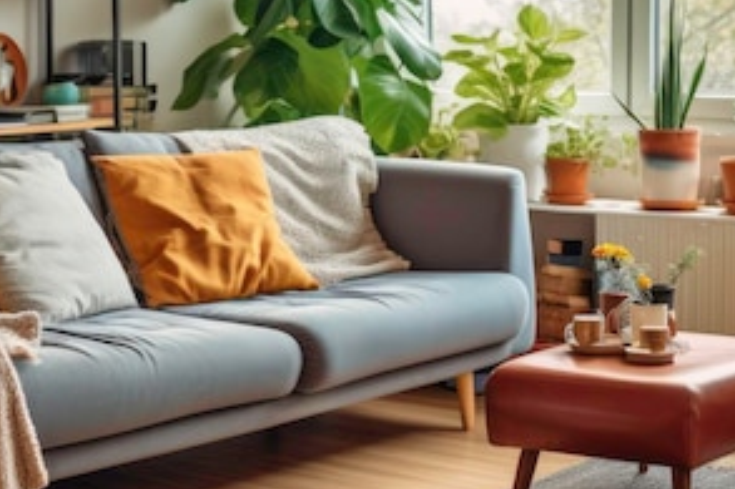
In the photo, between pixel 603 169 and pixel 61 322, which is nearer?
pixel 61 322

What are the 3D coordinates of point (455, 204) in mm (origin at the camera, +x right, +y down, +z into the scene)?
(242, -111, 5205)

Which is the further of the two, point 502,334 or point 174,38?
point 174,38

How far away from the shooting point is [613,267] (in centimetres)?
527

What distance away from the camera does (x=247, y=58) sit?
582cm

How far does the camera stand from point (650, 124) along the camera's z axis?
606 cm

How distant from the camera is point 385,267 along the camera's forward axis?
17.0 feet

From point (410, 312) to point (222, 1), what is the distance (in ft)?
6.16

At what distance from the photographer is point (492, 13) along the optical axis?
6.43 meters

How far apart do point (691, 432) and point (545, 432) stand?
1.08ft

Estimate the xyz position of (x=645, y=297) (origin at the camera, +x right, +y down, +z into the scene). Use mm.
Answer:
(647, 122, 4417)

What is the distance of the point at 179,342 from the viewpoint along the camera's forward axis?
4067 mm

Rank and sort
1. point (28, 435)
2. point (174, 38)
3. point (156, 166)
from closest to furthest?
1. point (28, 435)
2. point (156, 166)
3. point (174, 38)

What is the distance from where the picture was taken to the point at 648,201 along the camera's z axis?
226 inches

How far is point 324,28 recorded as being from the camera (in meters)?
5.64

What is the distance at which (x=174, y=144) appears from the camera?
198 inches

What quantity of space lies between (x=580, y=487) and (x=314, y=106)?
1.77m

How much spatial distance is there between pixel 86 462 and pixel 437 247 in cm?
162

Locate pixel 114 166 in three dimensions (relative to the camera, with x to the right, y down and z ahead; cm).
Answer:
(-64, -20, 474)

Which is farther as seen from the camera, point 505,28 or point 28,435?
point 505,28

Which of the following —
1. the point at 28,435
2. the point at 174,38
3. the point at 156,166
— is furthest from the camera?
the point at 174,38

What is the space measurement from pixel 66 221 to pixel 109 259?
17cm

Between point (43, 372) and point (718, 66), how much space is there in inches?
116
